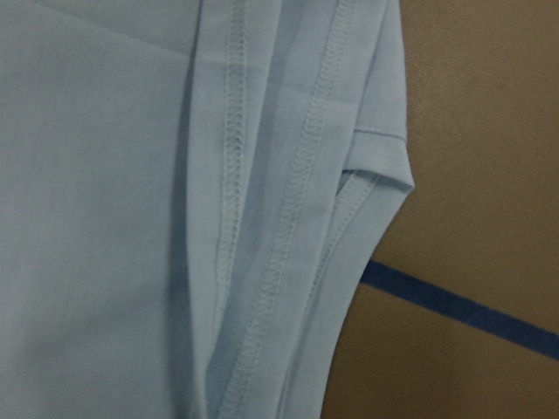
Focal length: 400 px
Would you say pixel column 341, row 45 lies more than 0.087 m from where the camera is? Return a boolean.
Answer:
True
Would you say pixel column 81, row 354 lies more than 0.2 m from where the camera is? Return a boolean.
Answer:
False
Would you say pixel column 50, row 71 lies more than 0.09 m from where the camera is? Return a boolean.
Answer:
True
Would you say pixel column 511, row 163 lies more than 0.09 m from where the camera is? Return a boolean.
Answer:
True
